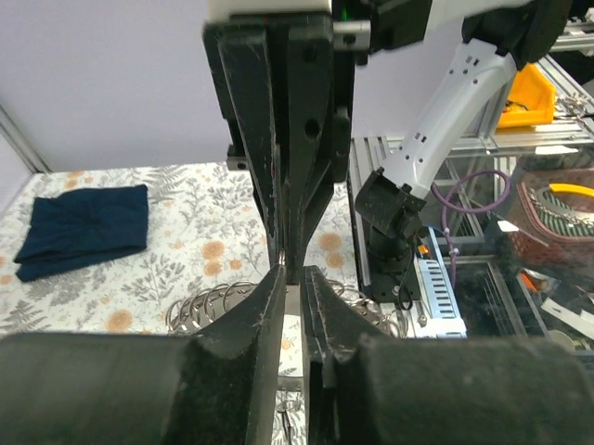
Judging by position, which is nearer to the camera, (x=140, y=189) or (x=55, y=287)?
(x=55, y=287)

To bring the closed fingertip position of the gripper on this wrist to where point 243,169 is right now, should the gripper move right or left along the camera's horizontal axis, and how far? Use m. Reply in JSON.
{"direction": "left", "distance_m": 0.032}

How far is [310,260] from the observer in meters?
0.598

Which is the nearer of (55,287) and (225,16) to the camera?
(225,16)

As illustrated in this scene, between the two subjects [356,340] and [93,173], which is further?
[93,173]

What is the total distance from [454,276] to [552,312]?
0.137 metres

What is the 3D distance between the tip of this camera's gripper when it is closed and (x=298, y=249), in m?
0.034

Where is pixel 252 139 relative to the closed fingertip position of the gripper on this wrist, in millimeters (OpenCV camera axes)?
(-19, -61, 25)

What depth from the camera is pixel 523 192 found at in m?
0.662

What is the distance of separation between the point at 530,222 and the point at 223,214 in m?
0.545

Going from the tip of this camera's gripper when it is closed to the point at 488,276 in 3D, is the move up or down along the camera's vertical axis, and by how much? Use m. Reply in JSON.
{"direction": "down", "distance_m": 0.057}

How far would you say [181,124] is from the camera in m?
0.785

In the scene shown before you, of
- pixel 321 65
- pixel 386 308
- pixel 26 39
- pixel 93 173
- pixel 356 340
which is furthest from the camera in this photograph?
pixel 93 173

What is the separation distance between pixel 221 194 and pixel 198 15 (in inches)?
12.59

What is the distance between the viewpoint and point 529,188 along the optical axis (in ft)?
2.197

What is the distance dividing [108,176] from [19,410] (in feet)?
2.850

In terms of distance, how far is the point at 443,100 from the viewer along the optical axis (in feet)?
1.459

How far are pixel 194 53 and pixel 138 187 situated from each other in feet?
0.916

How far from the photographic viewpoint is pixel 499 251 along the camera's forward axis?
22.82 inches

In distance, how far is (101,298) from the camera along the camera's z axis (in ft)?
1.898

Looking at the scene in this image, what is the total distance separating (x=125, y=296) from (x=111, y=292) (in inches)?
1.07

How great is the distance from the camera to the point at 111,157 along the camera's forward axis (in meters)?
0.846

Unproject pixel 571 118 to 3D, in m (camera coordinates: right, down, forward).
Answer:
(0.612, -0.246, 0.802)

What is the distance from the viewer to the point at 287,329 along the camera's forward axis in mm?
517

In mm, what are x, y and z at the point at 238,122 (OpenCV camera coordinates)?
(-29, -50, 172)

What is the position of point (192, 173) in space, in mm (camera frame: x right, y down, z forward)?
(-229, -115, 772)

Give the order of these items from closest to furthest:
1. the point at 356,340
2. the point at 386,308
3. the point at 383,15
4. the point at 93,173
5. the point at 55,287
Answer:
the point at 356,340, the point at 383,15, the point at 386,308, the point at 55,287, the point at 93,173
